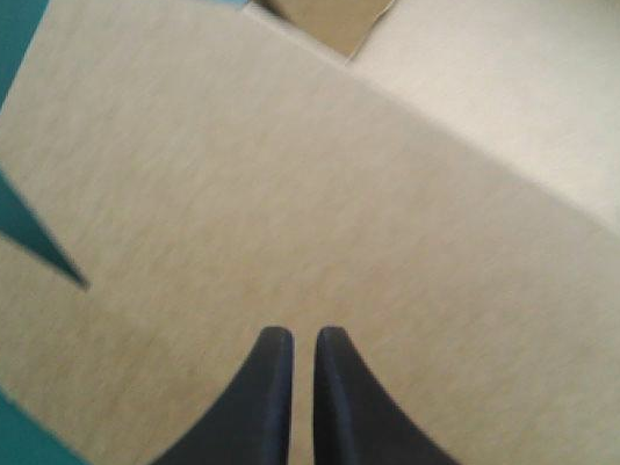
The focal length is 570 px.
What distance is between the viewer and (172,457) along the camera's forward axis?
0.239 feet

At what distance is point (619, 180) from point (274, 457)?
0.334 m

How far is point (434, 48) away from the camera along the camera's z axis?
367 millimetres

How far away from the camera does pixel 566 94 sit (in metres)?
0.358

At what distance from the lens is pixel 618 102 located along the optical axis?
0.355 m

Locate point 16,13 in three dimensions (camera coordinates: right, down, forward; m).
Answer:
(-0.202, -0.151, 0.390)

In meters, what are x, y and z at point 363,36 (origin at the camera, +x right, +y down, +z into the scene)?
(0.035, -0.126, 0.368)

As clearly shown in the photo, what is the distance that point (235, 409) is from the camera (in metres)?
0.086

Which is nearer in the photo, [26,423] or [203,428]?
[203,428]

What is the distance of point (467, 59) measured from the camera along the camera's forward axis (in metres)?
0.365

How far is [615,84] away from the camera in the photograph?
35.7 cm

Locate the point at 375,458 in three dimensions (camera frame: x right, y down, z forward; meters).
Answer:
(0.008, 0.029, 0.074)

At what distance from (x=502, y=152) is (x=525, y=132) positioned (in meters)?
0.019

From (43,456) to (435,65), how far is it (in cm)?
33.8

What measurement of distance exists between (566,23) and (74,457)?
401 mm

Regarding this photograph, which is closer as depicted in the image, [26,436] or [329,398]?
[329,398]

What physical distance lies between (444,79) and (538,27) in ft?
0.224

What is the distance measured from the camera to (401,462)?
74 mm

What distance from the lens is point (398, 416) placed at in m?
0.086

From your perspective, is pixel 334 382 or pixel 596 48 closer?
pixel 334 382

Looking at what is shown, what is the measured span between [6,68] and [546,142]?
0.354m
